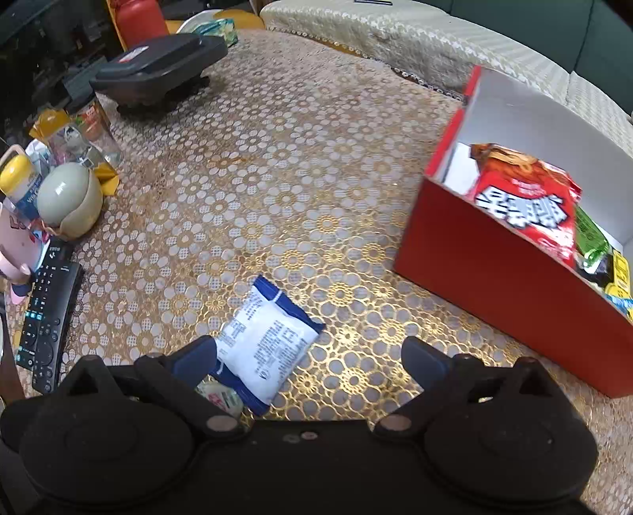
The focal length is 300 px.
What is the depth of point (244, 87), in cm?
38.9
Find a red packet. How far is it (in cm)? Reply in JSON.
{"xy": [526, 198], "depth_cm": 14.5}
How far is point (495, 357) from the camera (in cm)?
18.9
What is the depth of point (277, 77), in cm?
39.6
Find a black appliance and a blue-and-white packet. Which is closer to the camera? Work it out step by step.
Black appliance: at (158, 67), depth ≈ 29.6 cm
Blue-and-white packet: at (265, 349), depth ≈ 19.5 cm
Comparison: 19.5 < 29.6
Closer: blue-and-white packet
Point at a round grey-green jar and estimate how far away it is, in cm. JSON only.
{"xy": [67, 198], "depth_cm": 23.0}
